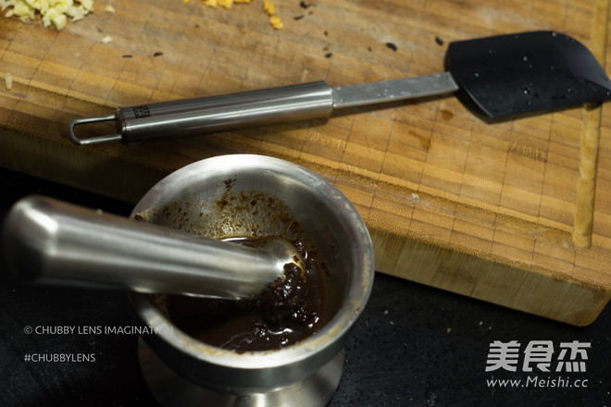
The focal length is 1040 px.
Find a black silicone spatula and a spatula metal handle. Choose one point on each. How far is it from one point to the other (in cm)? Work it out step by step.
Black silicone spatula: pixel (468, 72), depth ≈ 63.7 cm
Spatula metal handle: pixel (214, 114), depth ≈ 57.9 cm
Gap in the image plane ≈ 15.4 cm
Depth gap = 63.7 − 57.9 = 5.8 cm
Distance = √(gap in the image plane² + depth gap²) = √(15.4² + 5.8²) = 16.5 cm
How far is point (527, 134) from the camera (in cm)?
63.0
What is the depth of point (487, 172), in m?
0.606
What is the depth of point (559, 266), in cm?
57.2
